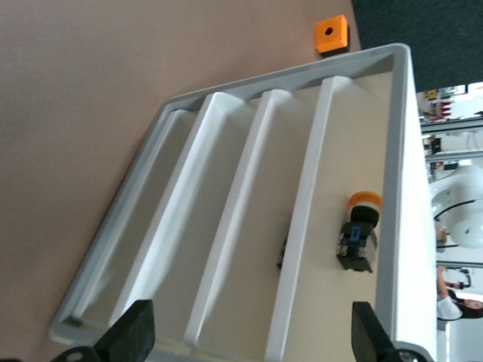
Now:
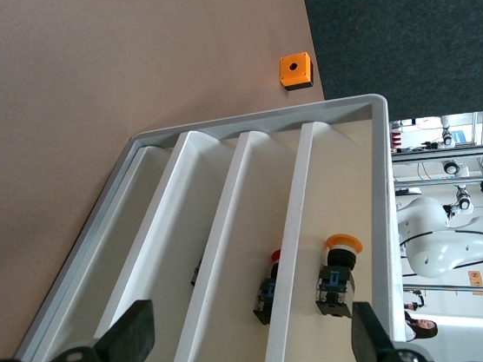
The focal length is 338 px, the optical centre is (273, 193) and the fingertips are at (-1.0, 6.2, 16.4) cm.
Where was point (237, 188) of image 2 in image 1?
[258, 147]
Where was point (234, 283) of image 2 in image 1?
[256, 237]
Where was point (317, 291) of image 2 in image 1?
[338, 245]
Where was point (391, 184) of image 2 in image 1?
[409, 135]
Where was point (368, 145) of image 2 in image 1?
[388, 97]
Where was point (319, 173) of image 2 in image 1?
[340, 129]
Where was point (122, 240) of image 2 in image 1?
[154, 200]
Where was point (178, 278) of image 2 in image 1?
[204, 230]
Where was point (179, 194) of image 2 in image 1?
[205, 154]
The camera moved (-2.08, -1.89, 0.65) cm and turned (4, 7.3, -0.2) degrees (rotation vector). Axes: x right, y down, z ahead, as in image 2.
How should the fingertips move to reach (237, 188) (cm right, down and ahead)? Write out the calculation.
In image 1: (258, 147)
Lens distortion: small
Corrected for the turn = (258, 147) rotated by (-4, -7.3, 0.2) degrees = (215, 170)
Parallax in x = 215 - 237 = -22 px
Pixels from centre = 215 - 273 = -58 px
Depth = (focal length · move right - pixels from centre · move ahead) / parallax = (338 · (-2.08) - (-58) · 0.65) / (-22) = (-703.04 - (-37.7)) / (-22) = -665.34 / (-22) = 30.2 cm
Right of the camera = (x - centre x) · depth / focal length = (237 - 273) · 30.2 / 338 = -3.2 cm
Down from the camera = (y - centre y) · depth / focal length = (188 - 193) · 30.2 / 338 = -0.4 cm
From the fingertips = (right, down, depth) - fingertips = (-3.2, -0.4, 30.2) - (-1.0, 6.2, 16.4) = (-2.2, -6.6, 13.8) cm
Between the fingers? no
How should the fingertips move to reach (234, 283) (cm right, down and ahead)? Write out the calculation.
In image 1: (256, 237)
Lens distortion: small
Corrected for the turn = (256, 237) rotated by (-4, -7.3, 0.2) degrees = (212, 262)
Parallax in x = 212 - 234 = -22 px
Pixels from centre = 212 - 273 = -61 px
Depth = (focal length · move right - pixels from centre · move ahead) / parallax = (338 · (-2.08) - (-61) · 0.65) / (-22) = (-703.04 - (-39.65)) / (-22) = -663.39 / (-22) = 30.2 cm
Right of the camera = (x - centre x) · depth / focal length = (234 - 273) · 30.2 / 338 = -3.5 cm
Down from the camera = (y - centre y) · depth / focal length = (283 - 193) · 30.2 / 338 = 8.0 cm
From the fingertips = (right, down, depth) - fingertips = (-3.5, 8.0, 30.2) - (-1.0, 6.2, 16.4) = (-2.5, 1.8, 13.8) cm
Between the fingers? no
